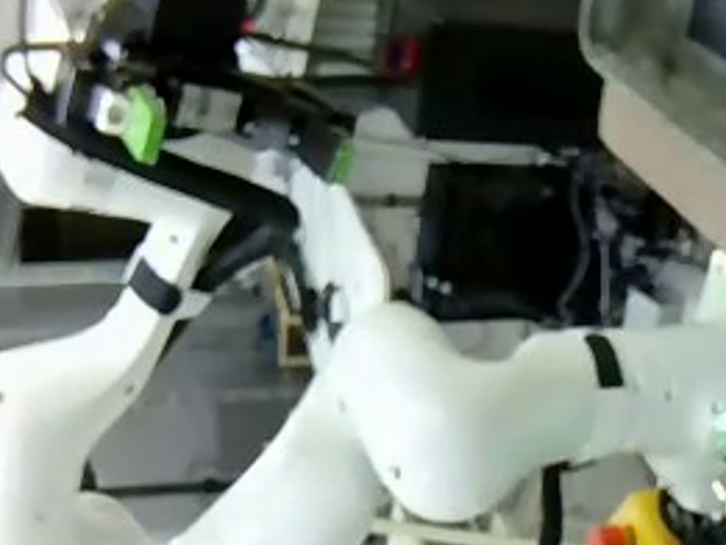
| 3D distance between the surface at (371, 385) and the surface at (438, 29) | 4 feet |
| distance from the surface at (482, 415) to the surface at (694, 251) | 6 feet |
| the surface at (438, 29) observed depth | 6 feet |
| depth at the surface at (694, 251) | 8 feet |
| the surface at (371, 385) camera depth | 3 feet |
